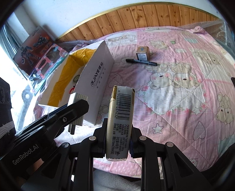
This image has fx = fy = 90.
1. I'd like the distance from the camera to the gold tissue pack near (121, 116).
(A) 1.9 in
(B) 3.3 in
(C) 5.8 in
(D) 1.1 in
B
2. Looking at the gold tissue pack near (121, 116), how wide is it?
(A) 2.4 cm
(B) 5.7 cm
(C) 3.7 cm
A
